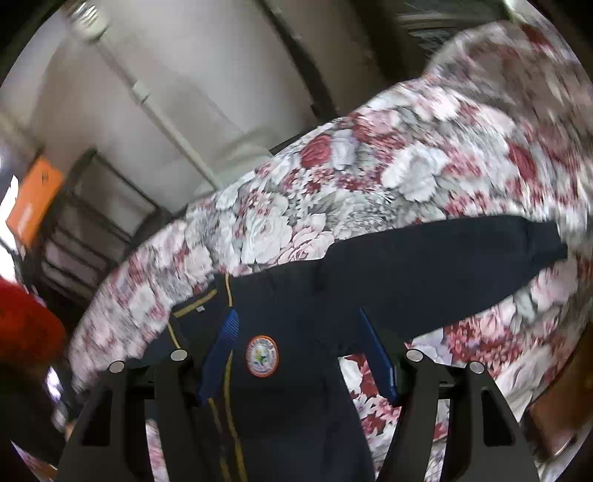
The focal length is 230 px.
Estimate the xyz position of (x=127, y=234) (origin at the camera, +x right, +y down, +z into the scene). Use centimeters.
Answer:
(-81.7, -8.6, 86.8)

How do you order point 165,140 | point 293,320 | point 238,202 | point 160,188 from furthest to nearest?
point 160,188 → point 165,140 → point 238,202 → point 293,320

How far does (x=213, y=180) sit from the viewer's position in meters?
0.62

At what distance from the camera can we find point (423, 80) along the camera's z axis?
0.31 metres

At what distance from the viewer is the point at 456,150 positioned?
0.24m

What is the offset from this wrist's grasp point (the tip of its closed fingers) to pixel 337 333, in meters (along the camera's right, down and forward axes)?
(0.040, 0.048, 0.093)

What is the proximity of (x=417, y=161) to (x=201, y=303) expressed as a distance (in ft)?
1.29

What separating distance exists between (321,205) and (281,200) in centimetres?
6.4

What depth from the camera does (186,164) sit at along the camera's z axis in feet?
2.46

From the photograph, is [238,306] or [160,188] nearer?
[238,306]

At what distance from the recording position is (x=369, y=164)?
29.7cm

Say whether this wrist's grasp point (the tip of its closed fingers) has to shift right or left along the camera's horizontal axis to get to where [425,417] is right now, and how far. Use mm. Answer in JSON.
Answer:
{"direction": "right", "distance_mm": 35}

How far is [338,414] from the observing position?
17.9 centimetres

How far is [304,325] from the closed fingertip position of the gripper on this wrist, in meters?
0.12

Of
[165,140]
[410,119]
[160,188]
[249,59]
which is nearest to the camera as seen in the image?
[410,119]

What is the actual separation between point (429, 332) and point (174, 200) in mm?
963

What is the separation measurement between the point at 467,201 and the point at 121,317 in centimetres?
69.5

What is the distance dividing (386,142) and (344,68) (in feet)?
1.68

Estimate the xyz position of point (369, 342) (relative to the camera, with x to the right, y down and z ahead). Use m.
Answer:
(0.032, 0.040, 0.092)

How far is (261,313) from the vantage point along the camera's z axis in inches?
11.08

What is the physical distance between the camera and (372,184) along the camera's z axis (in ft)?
0.95

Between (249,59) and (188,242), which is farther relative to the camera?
(249,59)

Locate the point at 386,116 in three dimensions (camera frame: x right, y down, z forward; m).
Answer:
(0.143, -0.220, 0.304)

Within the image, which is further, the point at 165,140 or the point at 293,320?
the point at 165,140

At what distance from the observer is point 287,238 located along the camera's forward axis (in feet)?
1.06

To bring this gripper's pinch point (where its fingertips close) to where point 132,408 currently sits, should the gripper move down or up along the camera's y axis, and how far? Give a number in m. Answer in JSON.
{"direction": "down", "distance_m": 0.021}

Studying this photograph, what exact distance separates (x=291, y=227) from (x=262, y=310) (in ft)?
0.41
